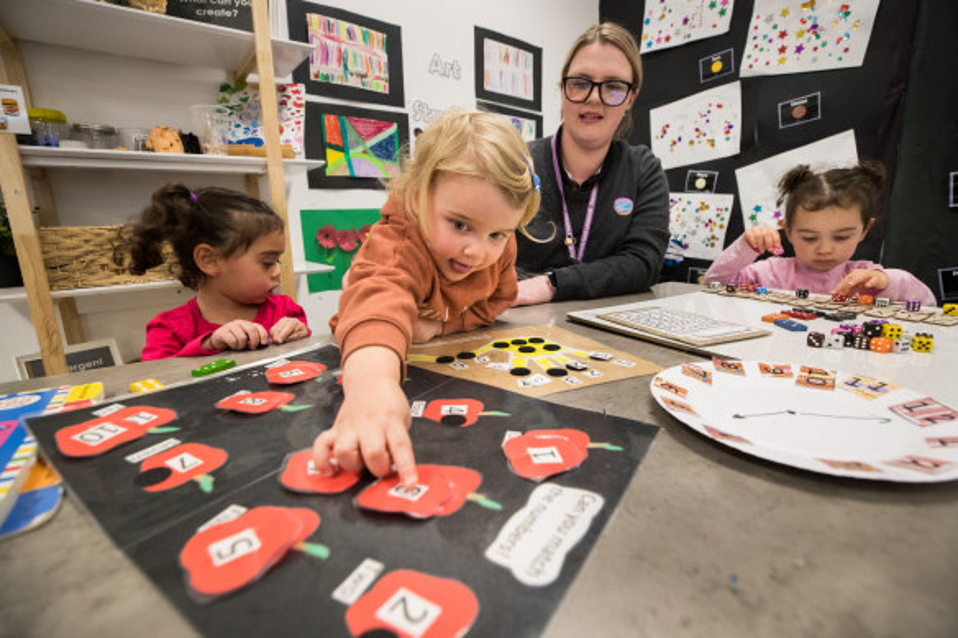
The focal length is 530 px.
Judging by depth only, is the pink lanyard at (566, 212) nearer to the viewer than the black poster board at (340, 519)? No.
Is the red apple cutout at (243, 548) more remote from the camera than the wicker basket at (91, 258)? No.
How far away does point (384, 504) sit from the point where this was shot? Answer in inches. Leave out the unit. 16.1
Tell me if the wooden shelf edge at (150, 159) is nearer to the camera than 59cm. No.
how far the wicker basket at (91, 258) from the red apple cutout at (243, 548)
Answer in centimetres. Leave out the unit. 106.4
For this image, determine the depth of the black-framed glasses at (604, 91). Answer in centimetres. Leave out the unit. 110.4
